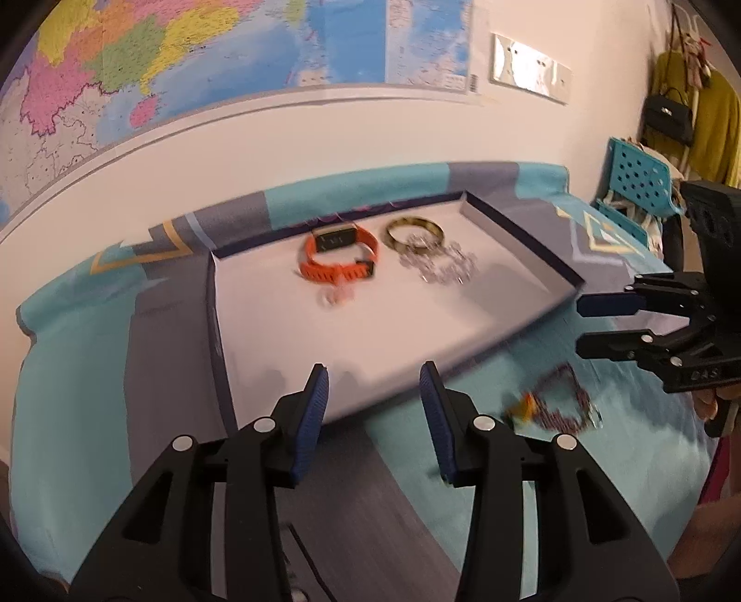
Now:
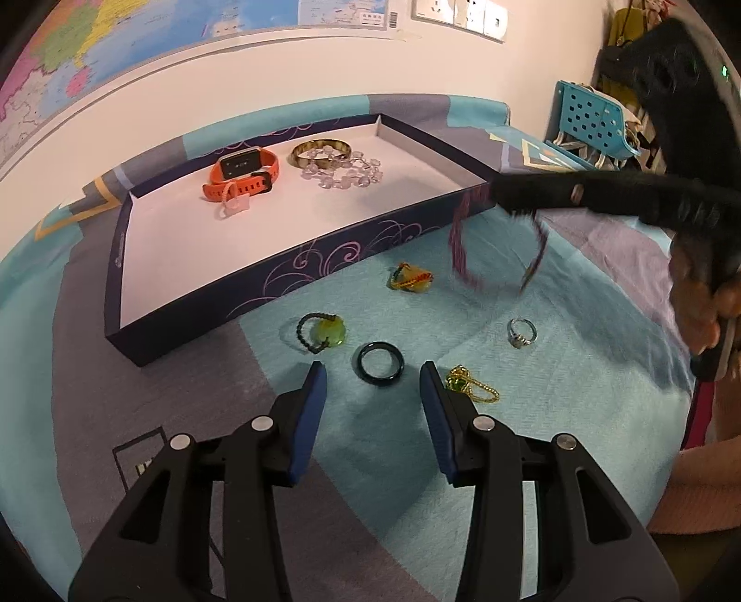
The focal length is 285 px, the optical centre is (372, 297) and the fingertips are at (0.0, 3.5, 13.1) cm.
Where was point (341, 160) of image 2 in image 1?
[437, 248]
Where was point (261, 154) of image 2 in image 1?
[358, 233]
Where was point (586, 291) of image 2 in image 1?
[638, 386]
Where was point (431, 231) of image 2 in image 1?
[526, 338]
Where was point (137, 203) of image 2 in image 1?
[220, 266]
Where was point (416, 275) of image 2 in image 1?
[524, 398]
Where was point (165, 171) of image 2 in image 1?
[251, 236]
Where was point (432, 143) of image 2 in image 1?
[518, 234]
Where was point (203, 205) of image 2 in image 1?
[299, 283]
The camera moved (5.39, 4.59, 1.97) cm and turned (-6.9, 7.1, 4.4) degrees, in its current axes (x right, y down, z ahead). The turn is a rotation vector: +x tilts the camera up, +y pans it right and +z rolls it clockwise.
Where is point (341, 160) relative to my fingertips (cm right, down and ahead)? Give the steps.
In image 1: (437, 248)
Lens distortion: too large to triangulate
Depth by eye: about 24.2 cm
Right of the camera: about -2.9 cm
Down from the camera: about -12.8 cm
From the fingertips = (right, down, depth) - fingertips = (-2.9, -12.8, 24.2) - (0.0, 3.5, 13.1) = (-2.9, -16.3, 11.1) cm
Between the fingers? no
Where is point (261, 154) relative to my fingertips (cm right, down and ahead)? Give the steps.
In image 1: (358, 233)
Lens distortion: too large to triangulate
Depth by eye: about 23.2 cm
Right of the camera: about -10.6 cm
Down from the camera: about -13.7 cm
From the fingertips = (right, down, depth) - fingertips = (-10.6, -13.7, 23.2) - (0.0, 3.5, 13.1) = (-10.6, -17.2, 10.1) cm
Between the fingers? no
